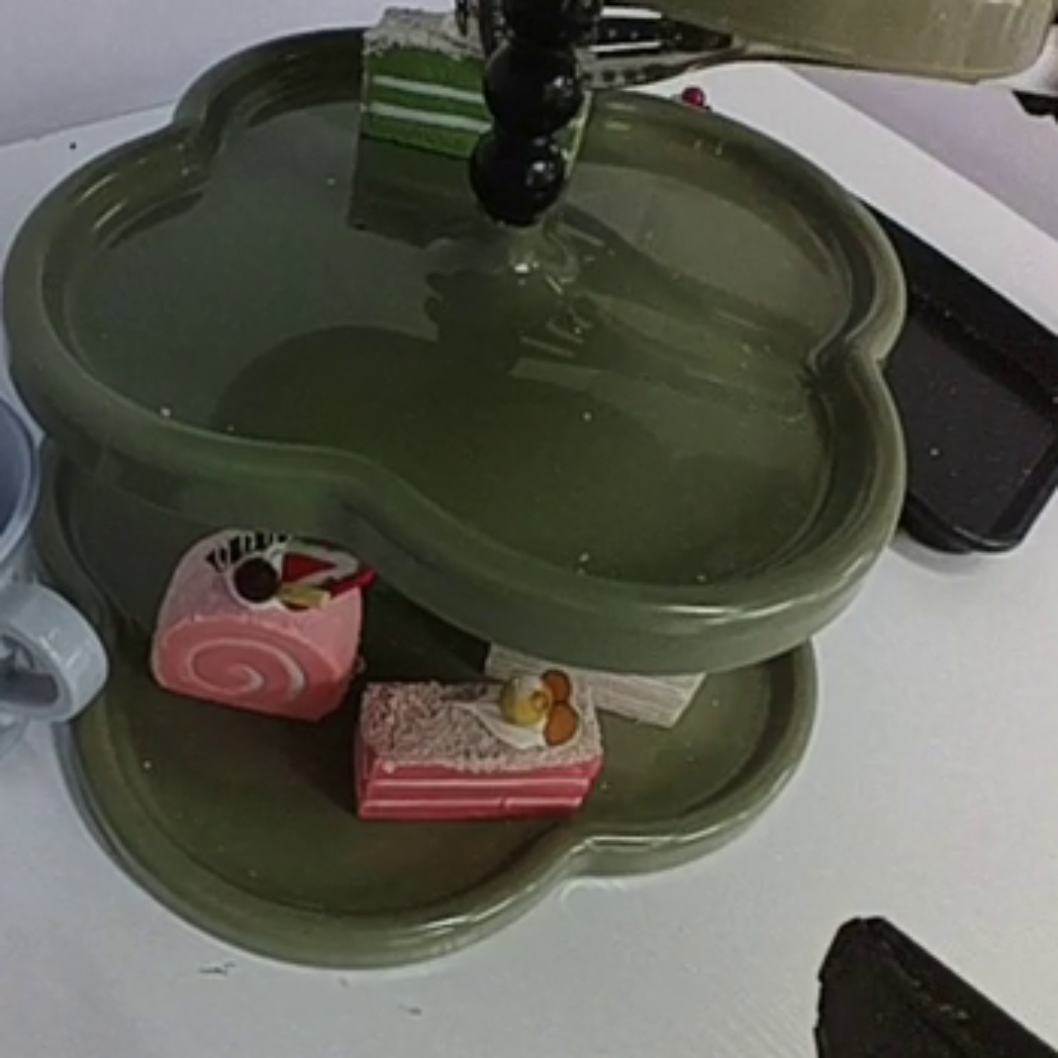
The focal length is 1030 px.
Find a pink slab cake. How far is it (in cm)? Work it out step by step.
Pixel: (477, 756)
Edges: (356, 754), (602, 741)
Apparent span = √((602 − 356)² + (754 − 741)²) = 246 px
True span ≈ 6.8 cm
Depth = focal length × true span / apparent span = 1030 × 6.8 / 246 = 28.5 cm
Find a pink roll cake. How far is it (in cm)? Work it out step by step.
Pixel: (259, 626)
Edges: (160, 606), (357, 639)
Apparent span = √((357 − 160)² + (639 − 606)²) = 200 px
True span ≈ 5.8 cm
Depth = focal length × true span / apparent span = 1030 × 5.8 / 200 = 29.9 cm
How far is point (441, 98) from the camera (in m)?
0.283
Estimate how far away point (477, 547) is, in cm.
18.2
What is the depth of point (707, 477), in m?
0.216
